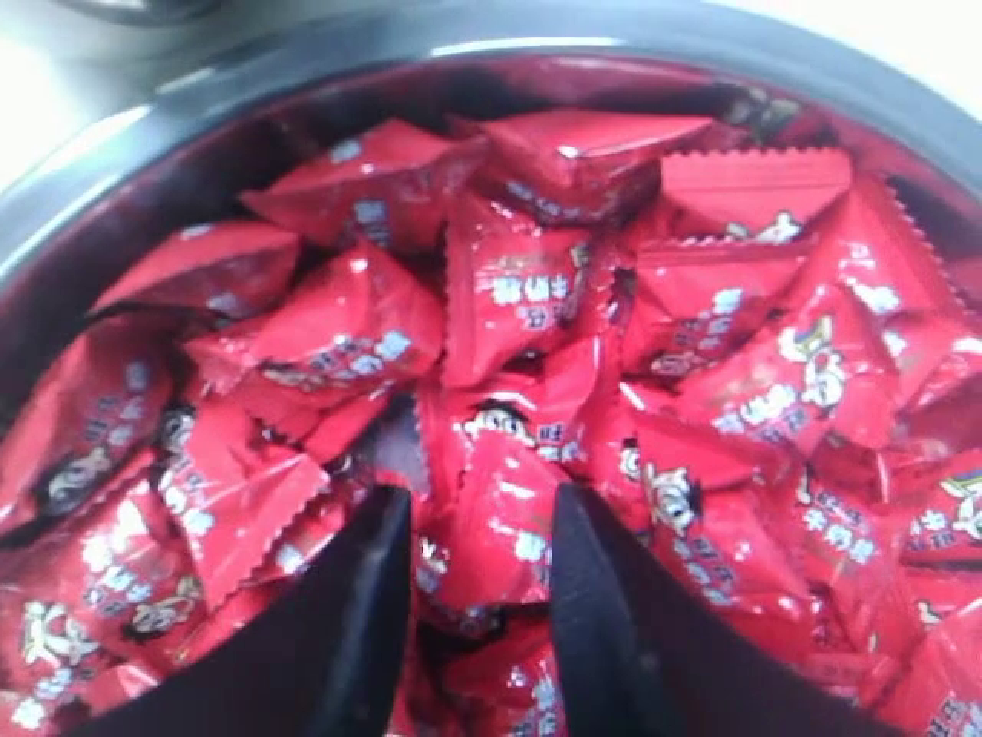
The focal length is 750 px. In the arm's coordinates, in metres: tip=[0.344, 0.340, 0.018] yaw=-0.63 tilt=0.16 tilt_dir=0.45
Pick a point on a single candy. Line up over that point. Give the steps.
Single candy: pixel (496, 539)
Spot straight below the gripper: (483, 522)
Error right in the image ≈ 0.002 m
Error up in the image ≈ -0.003 m
Image right, in the arm's axes = (cos(yaw), sin(yaw)) = (cos(-0.63), sin(-0.63)) = (0.808, -0.589)
Image up, in the arm's axes = (-sin(yaw), cos(yaw)) = (0.589, 0.808)
Move = error right × image right + error up × image up = 0.002 × (0.808, -0.589) + (-0.003) × (0.589, 0.808) = (0.000, -0.004) m
Goal = tip + move = (0.344, 0.340) + (0.000, -0.004) = (0.344, 0.336) m
Distance to move = √(0.000² + (-0.004)²) = 0.004 m
Lined up before moving (within 0.02 m)? 0.004 < 0.02, so yes
